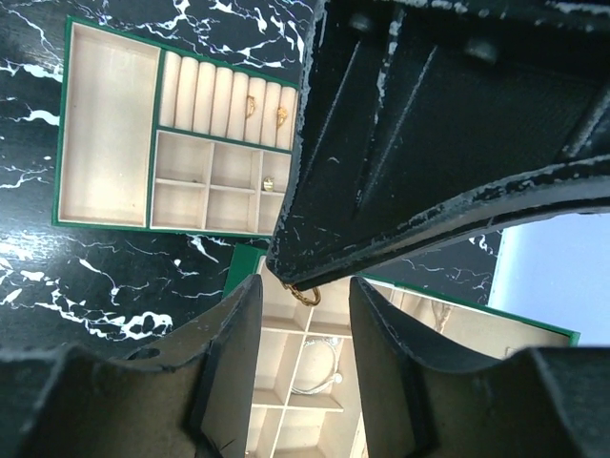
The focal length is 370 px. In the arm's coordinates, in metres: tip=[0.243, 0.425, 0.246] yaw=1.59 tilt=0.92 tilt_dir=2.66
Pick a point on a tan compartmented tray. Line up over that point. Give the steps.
Tan compartmented tray: pixel (172, 140)
Spot straight below the gripper: (174, 235)
Offset right in the picture ≈ 0.001 m
Offset up in the picture ≈ 0.085 m
Picture right, in the arm's axes = (cos(yaw), sin(yaw)) = (cos(1.59), sin(1.59)) = (-0.019, 1.000)
Picture up, in the arm's axes = (-sin(yaw), cos(yaw)) = (-1.000, -0.019)
Move = offset right × picture right + offset up × picture up = 0.001 × (-0.019, 1.000) + 0.085 × (-1.000, -0.019) = (-0.085, -0.001) m
Target = tip + move = (0.243, 0.425) + (-0.085, -0.001) = (0.158, 0.424) m
Length of the move = √((-0.085)² + (-0.001)²) = 0.085 m
Lined up to begin with (within 0.02 m)? 0.085 ≥ 0.02, so no
